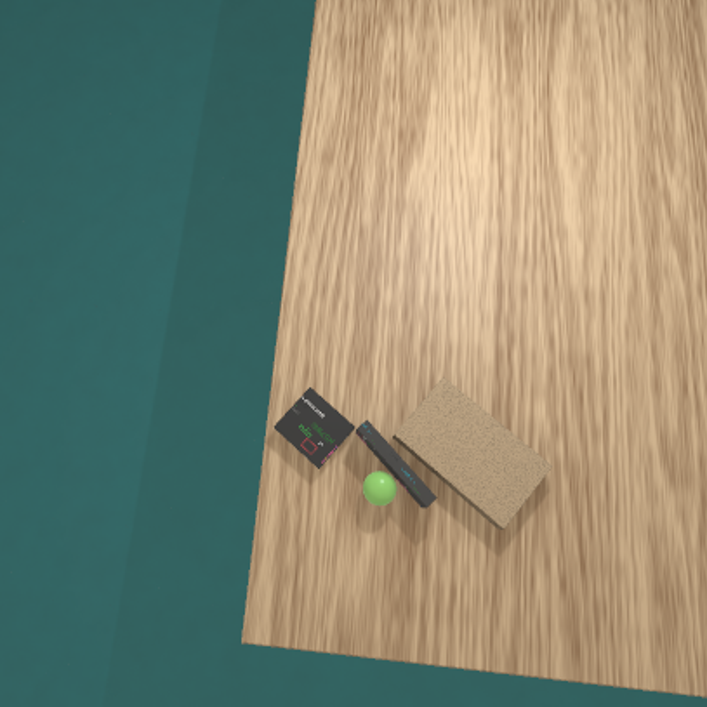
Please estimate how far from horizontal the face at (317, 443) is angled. about 0 degrees
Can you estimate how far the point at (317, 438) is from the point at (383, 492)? about 4 inches
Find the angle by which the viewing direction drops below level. about 76 degrees
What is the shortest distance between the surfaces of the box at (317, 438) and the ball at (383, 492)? about 2 inches
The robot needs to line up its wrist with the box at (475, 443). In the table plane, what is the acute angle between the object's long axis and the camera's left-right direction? about 41 degrees
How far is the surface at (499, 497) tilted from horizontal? about 0 degrees
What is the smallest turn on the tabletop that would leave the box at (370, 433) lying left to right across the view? about 48 degrees
